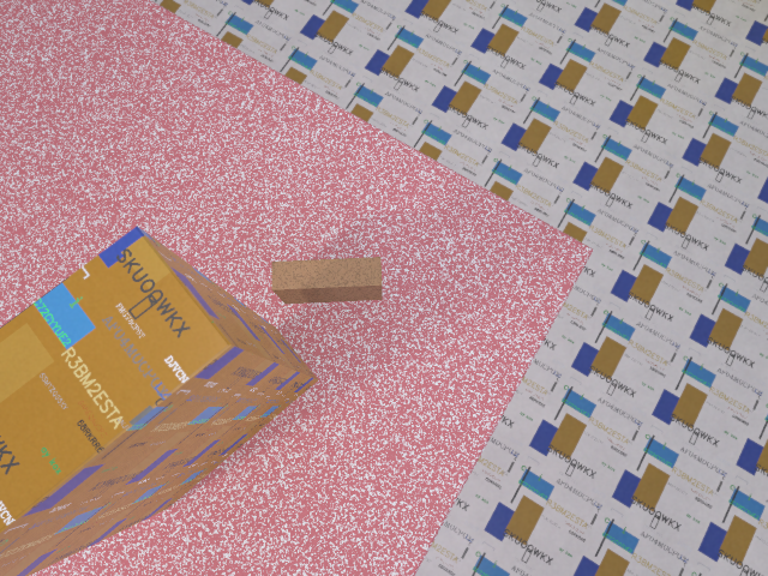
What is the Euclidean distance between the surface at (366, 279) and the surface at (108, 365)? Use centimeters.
roughly 23cm
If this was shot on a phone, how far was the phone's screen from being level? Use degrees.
roughly 13 degrees
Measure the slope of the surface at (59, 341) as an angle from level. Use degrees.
roughly 0 degrees
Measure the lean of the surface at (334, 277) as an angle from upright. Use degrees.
roughly 90 degrees
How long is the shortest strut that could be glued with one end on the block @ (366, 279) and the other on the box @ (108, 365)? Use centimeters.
roughly 2cm
